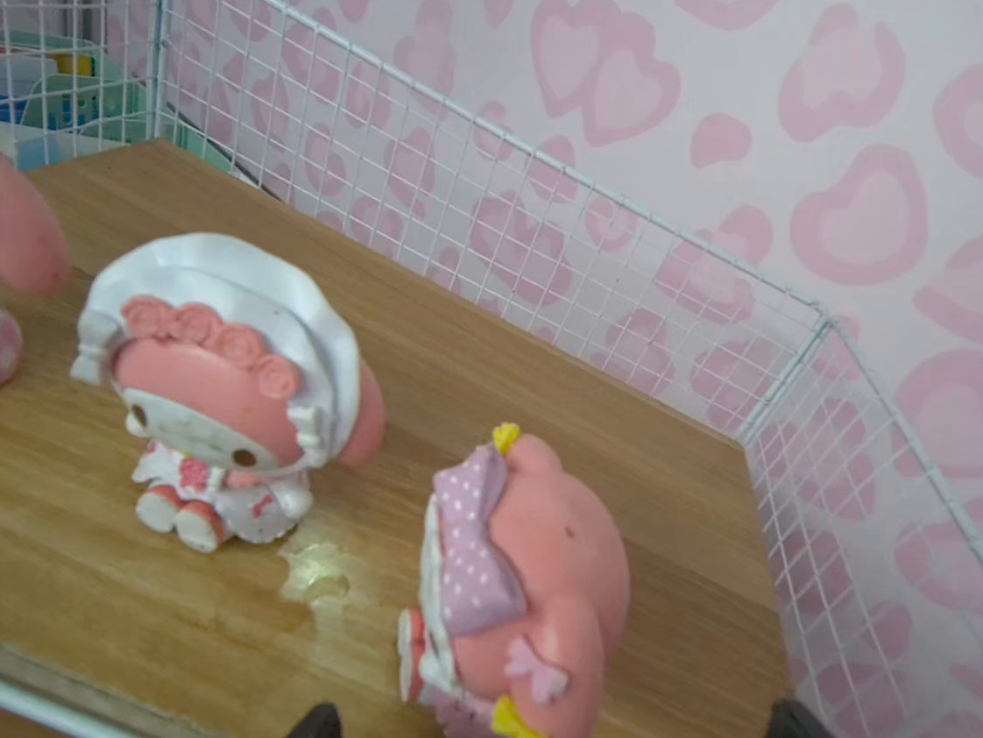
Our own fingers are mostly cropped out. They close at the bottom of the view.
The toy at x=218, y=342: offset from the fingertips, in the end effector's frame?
left: 60 millimetres; up: 50 millimetres; forward: 33 millimetres

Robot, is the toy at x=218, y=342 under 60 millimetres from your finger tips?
no

